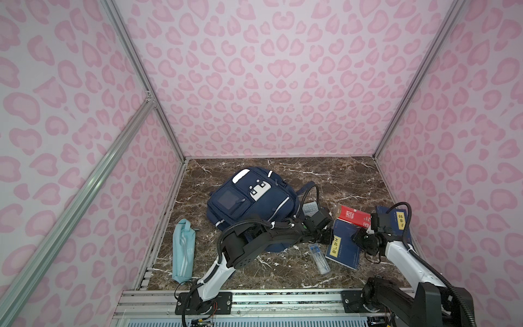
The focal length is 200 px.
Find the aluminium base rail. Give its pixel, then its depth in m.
(157, 308), 0.738 m
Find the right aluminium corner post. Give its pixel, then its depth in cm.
(414, 85), 90.5 cm
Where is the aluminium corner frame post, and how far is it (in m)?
(153, 97), 0.932 m
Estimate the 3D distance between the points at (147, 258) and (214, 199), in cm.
38.4
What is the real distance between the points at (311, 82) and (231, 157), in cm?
61.3
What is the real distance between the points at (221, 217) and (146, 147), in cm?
47.4
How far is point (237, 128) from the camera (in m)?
1.116
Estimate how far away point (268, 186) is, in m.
1.008
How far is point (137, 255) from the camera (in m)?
0.866
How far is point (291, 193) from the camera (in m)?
1.006
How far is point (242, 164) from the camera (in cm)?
120.3
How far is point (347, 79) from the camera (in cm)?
92.0
